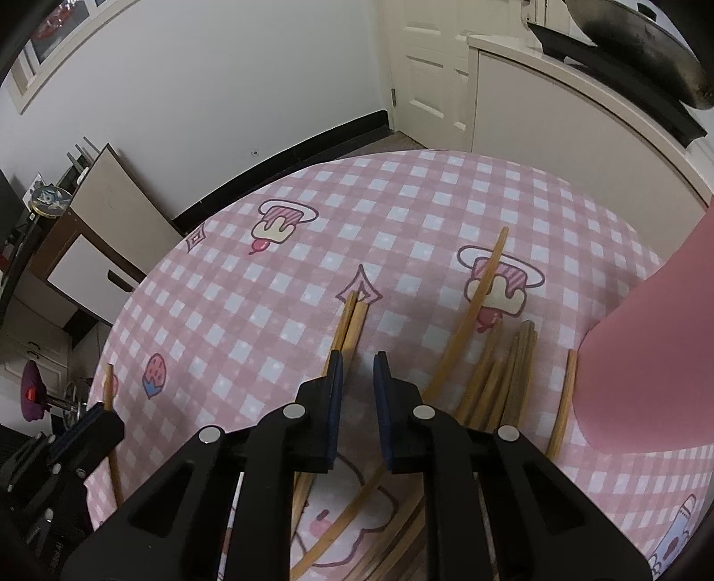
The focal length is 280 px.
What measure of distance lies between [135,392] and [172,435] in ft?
0.172

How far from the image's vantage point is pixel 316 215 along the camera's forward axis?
0.186m

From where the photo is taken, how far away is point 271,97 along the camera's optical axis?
1029mm

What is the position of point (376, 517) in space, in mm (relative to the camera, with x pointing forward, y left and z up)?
(95, -10, -103)

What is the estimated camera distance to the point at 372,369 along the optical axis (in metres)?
0.130

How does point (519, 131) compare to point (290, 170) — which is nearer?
point (519, 131)

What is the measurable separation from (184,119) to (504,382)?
1.412 m

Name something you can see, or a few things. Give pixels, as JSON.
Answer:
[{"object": "pink cup", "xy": [647, 358]}]

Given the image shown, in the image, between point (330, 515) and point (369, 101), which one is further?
point (369, 101)

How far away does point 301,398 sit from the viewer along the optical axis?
0.286ft

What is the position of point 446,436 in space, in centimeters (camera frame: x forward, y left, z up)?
(6.7, -2.5, -4.0)

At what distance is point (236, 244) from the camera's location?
0.619ft

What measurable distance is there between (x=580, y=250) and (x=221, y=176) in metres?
1.496

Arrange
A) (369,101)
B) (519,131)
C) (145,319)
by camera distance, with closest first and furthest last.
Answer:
1. (145,319)
2. (519,131)
3. (369,101)

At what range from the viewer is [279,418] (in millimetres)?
73

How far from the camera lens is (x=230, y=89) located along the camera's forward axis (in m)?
0.897

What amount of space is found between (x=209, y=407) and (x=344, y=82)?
1.512 metres

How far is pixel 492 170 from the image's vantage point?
0.182m
